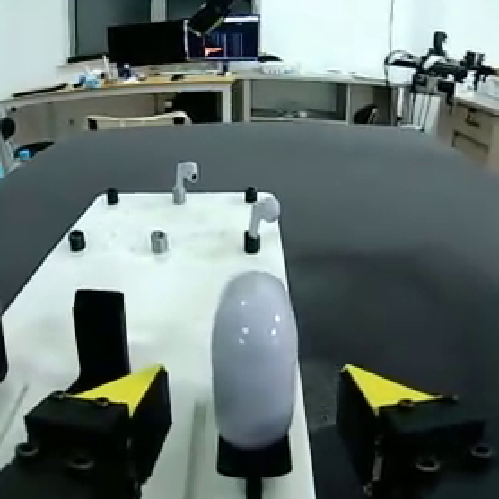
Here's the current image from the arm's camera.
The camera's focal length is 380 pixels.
Question: gripper aperture needed for the earbud case?
Answer: I'd put it at 0.9 inches.

Question: distance camera the black stand
Answer: Estimated at 5.2 inches.

Question: how far away is the earbud case from the camera in this shot
Answer: It's about 3.5 inches away.

Question: I'd like to know the distance between the earbud case at [253, 352] and the black stand at [101, 325].
Answer: roughly 2.8 inches

